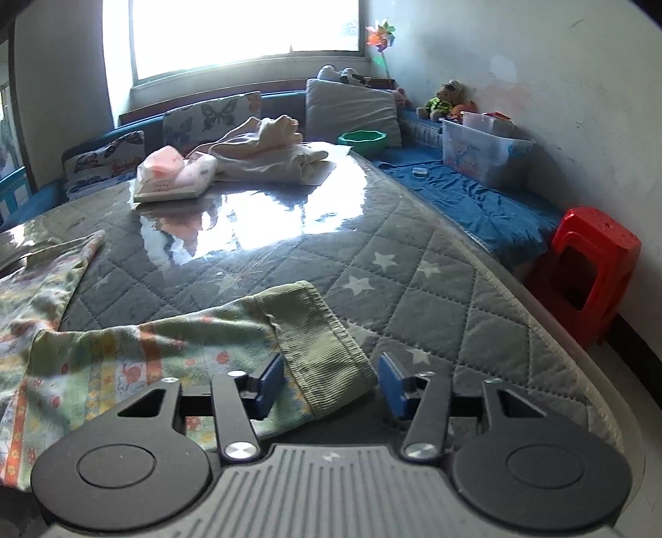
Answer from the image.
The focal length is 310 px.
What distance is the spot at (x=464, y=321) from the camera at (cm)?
Depth: 20.1 cm.
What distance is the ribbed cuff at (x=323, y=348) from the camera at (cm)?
Depth: 17.4 cm.
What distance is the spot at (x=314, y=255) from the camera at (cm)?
Depth: 26.7 cm.
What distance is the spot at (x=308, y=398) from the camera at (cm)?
Depth: 15.0 cm.
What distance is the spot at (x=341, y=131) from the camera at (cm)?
Depth: 168.9 cm.
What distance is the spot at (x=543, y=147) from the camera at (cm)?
Depth: 106.3 cm.
